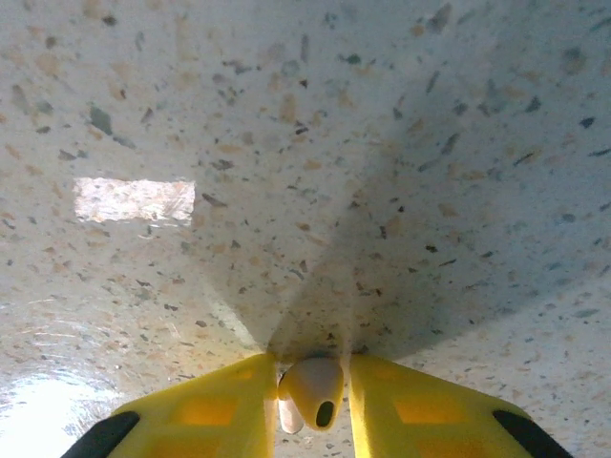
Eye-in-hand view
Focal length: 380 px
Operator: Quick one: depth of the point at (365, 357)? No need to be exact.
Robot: 9 cm
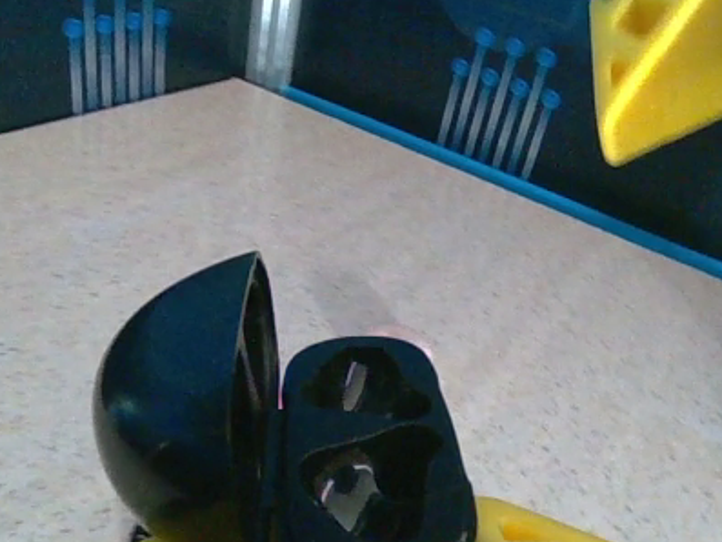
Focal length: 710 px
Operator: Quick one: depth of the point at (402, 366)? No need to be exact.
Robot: 9 cm
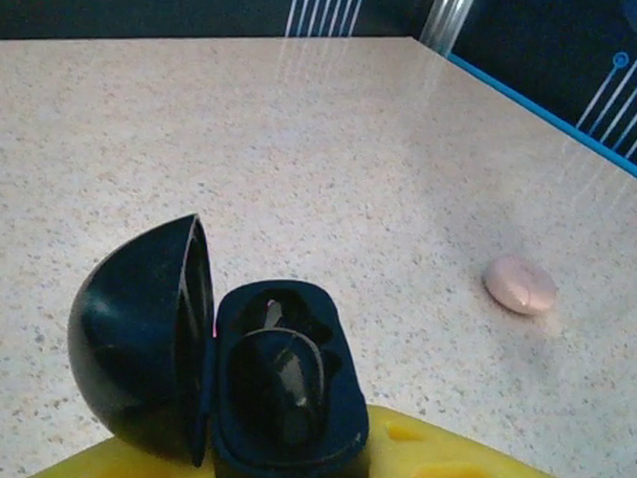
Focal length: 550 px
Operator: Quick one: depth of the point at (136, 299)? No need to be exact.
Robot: 6 cm
